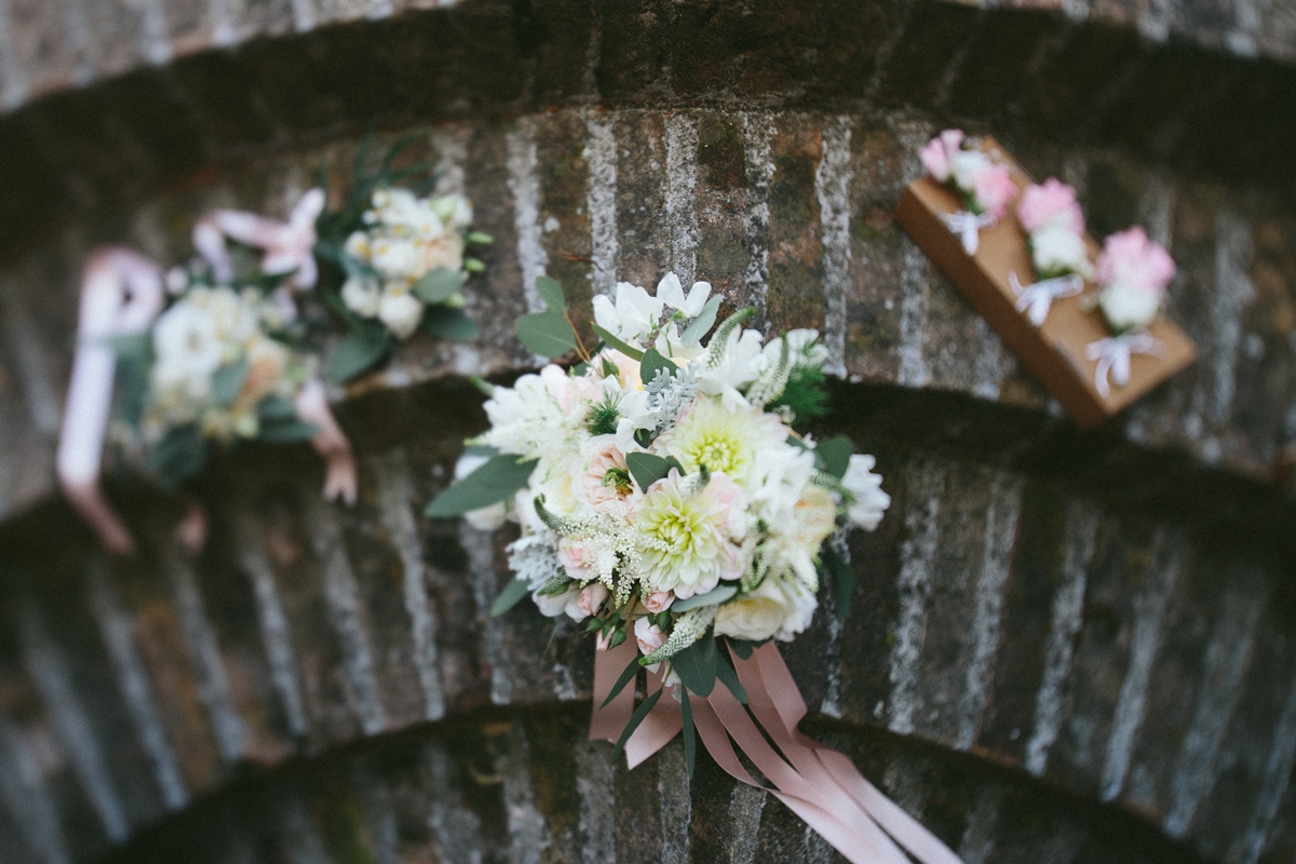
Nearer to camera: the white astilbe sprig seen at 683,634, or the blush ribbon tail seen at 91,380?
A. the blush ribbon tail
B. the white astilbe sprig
B. the white astilbe sprig
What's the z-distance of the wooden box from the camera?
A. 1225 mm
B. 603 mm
B. 603 mm
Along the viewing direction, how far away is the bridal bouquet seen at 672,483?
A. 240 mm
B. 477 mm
B. 477 mm
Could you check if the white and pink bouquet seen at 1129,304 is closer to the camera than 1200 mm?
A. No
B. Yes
B. Yes
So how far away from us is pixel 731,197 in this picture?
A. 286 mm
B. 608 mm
B. 608 mm
